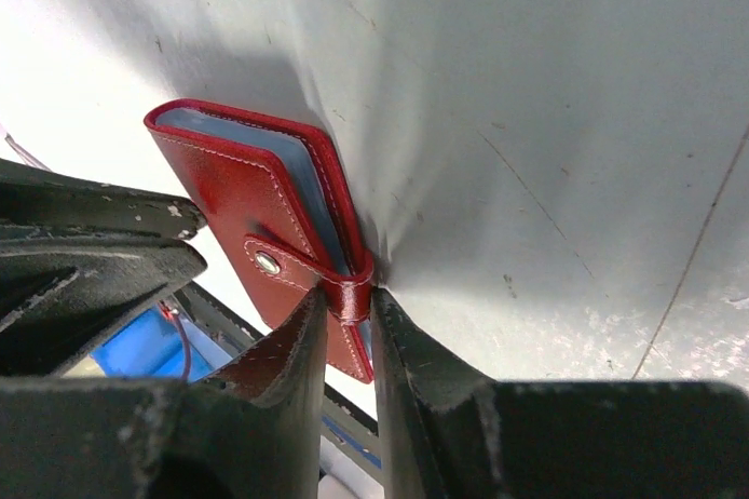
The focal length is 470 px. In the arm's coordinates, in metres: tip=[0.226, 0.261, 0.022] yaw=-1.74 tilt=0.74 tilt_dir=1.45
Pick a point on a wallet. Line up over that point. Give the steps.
Wallet: at (256, 163)
Where the gripper would land: (369, 275)
Gap right in the picture: about -0.023 m
Gap up in the picture: about 0.048 m
Picture right, in the arm's axes = (cos(yaw), sin(yaw)) = (cos(-1.74), sin(-1.74)) = (-0.168, -0.986)
Picture up, in the arm's axes = (-sin(yaw), cos(yaw)) = (0.986, -0.168)
Move = gap right * picture right + gap up * picture up = -0.023 * (-0.168, -0.986) + 0.048 * (0.986, -0.168) = (0.051, 0.015) m
New position = tip + move = (0.226, 0.261) + (0.051, 0.015) = (0.277, 0.276) m
Distance to move = sqrt(0.051^2 + 0.015^2) = 0.053 m
Lined up before moving (within 0.02 m)? 0.053 >= 0.02, so no
